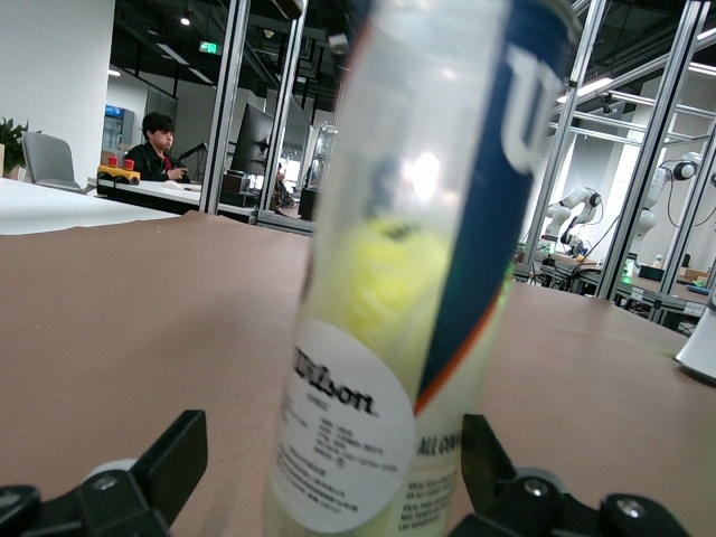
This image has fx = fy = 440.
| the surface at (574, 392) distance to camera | 0.44 m |
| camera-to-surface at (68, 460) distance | 0.20 m |
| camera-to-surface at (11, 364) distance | 0.27 m |
